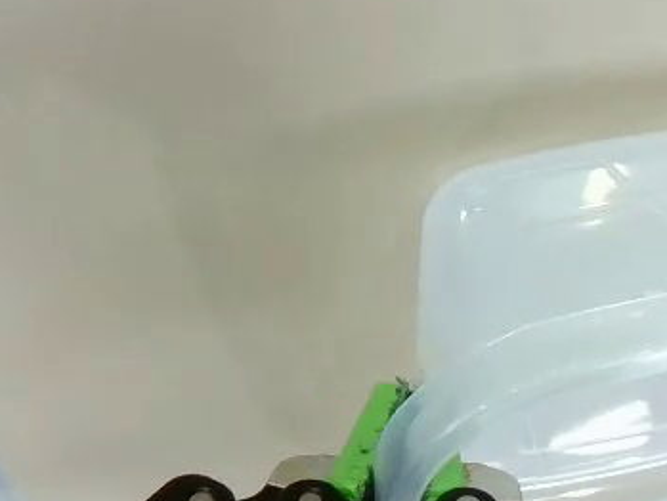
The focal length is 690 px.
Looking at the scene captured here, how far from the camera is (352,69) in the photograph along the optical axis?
177 mm

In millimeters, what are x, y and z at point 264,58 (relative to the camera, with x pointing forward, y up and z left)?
(173, 49, 18)

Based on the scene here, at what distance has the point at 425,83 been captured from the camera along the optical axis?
0.587 ft

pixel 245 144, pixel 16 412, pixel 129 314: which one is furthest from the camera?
pixel 16 412

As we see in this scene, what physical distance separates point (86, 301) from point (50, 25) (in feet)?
0.295

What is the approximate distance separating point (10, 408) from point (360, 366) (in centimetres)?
13.5

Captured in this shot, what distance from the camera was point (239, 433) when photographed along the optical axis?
25.2cm

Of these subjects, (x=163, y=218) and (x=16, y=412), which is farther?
(x=16, y=412)

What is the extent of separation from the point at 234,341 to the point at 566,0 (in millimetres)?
147

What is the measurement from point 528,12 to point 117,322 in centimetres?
15.7

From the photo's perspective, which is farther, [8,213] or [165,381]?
[165,381]

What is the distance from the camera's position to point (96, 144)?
0.184 metres

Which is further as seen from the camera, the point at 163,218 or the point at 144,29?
the point at 163,218

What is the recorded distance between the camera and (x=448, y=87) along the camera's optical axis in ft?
0.590

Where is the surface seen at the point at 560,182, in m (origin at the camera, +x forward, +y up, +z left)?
(0.194, 0.020, -0.066)

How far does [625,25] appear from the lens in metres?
0.171

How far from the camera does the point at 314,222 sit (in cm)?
20.2

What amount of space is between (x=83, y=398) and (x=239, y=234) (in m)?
0.094

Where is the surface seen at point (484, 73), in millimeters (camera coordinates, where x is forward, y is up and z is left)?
(178, 47, -40)

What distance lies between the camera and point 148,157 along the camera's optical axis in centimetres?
18.8

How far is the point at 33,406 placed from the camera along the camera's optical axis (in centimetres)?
24.1

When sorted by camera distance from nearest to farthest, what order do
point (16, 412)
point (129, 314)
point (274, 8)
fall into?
point (274, 8), point (129, 314), point (16, 412)
